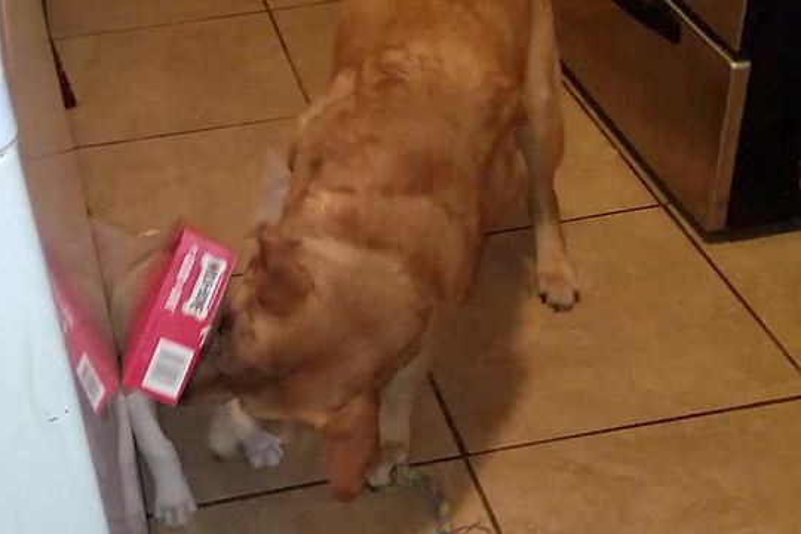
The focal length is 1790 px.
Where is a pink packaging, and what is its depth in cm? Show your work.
Position in the image: (175, 315)
Edges: (149, 395), (202, 236)
Apparent size = √((202 - 149)² + (395 - 236)²) = 168 px
Real size ≈ 15.5 cm
Depth = focal length · real size / apparent size = 1790 · 15.5 / 168 = 165.1 cm
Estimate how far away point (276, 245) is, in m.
2.107
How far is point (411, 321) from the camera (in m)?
2.122
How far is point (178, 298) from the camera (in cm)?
164.9
